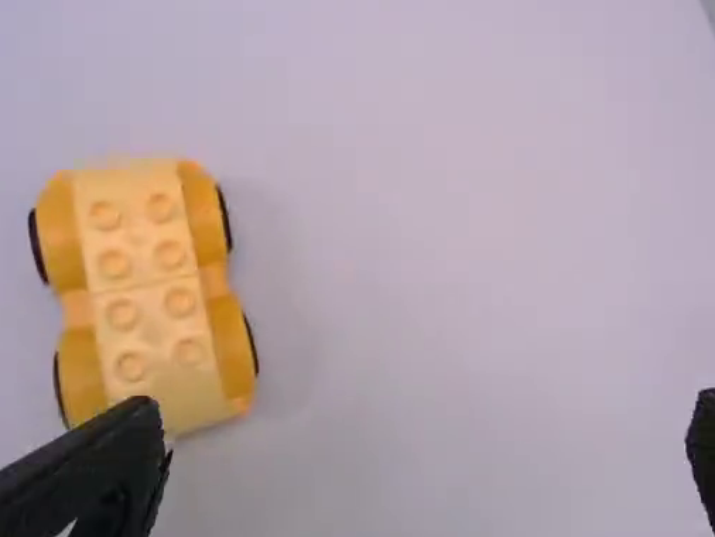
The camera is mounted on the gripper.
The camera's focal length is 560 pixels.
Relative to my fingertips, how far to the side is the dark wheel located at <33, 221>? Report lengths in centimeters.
It comes to 12.7 cm to the left.

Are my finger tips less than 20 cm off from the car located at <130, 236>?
yes

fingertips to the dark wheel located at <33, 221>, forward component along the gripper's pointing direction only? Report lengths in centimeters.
Looks like 8.8 cm.

